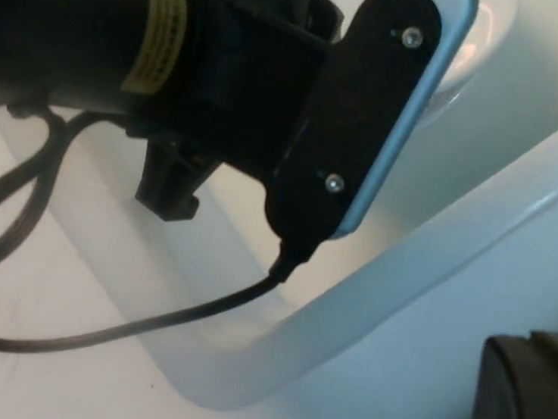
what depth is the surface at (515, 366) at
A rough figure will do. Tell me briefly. The camera is separated from the surface at (515, 366) by 0.10 meters.
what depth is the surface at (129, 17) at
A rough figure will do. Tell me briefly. The camera is separated from the surface at (129, 17) by 0.18 meters.
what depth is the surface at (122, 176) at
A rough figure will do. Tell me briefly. The camera is separated from the surface at (122, 176) by 0.28 meters.
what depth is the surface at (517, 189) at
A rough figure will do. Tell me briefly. The camera is separated from the surface at (517, 189) by 0.25 meters.
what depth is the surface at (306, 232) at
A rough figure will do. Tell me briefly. The camera is separated from the surface at (306, 232) by 0.20 meters.
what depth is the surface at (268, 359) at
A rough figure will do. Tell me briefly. The camera is separated from the surface at (268, 359) by 0.26 meters.
